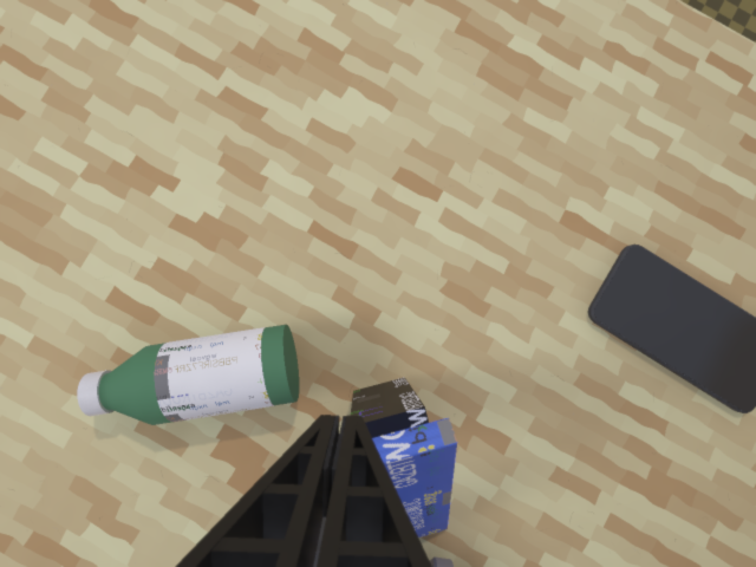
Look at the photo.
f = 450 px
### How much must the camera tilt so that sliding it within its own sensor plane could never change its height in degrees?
5

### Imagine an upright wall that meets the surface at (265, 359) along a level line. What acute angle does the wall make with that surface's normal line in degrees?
14

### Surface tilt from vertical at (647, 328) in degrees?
90

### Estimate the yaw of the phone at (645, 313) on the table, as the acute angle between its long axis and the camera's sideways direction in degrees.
32

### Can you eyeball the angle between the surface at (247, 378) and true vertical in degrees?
82

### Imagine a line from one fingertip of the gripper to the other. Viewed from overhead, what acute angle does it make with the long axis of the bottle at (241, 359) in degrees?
10

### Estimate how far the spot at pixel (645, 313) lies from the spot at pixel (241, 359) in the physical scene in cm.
30.9

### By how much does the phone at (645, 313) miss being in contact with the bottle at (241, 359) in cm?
23.5

